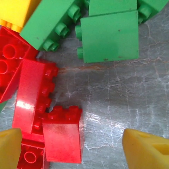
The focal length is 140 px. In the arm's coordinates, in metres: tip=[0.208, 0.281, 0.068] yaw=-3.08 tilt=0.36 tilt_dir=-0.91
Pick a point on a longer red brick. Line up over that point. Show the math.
Longer red brick: pixel (34, 95)
Going straight down, the gripper lands at: (78, 121)
Offset right in the picture ≈ -0.036 m
Offset up in the picture ≈ 0.022 m
Picture right, in the arm's axes = (cos(yaw), sin(yaw)) = (cos(-3.08), sin(-3.08)) = (-0.998, -0.062)
Picture up, in the arm's axes = (-sin(yaw), cos(yaw)) = (0.062, -0.998)
Move = offset right × picture right + offset up × picture up = -0.036 × (-0.998, -0.062) + 0.022 × (0.062, -0.998) = (0.037, -0.020) m
Goal = tip + move = (0.208, 0.281) + (0.037, -0.020) = (0.245, 0.261) m
Length of the move = √(0.037² + (-0.020)²) = 0.042 m
Lined up before moving (within 0.02 m)? 0.042 ≥ 0.02, so no
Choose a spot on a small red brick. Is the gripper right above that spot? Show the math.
Small red brick: pixel (63, 135)
Going straight down, the gripper lands at: (78, 121)
Offset right in the picture ≈ -0.012 m
Offset up in the picture ≈ -0.012 m
Picture right, in the arm's axes = (cos(yaw), sin(yaw)) = (cos(-3.08), sin(-3.08)) = (-0.998, -0.062)
Picture up, in the arm's axes = (-sin(yaw), cos(yaw)) = (0.062, -0.998)
Move = offset right × picture right + offset up × picture up = -0.012 × (-0.998, -0.062) + (-0.012) × (0.062, -0.998) = (0.011, 0.013) m
Goal = tip + move = (0.208, 0.281) + (0.011, 0.013) = (0.219, 0.294) m
Length of the move = √(0.011² + 0.013²) = 0.017 m
Lined up (within 0.02 m)? 0.017 < 0.02, so yes
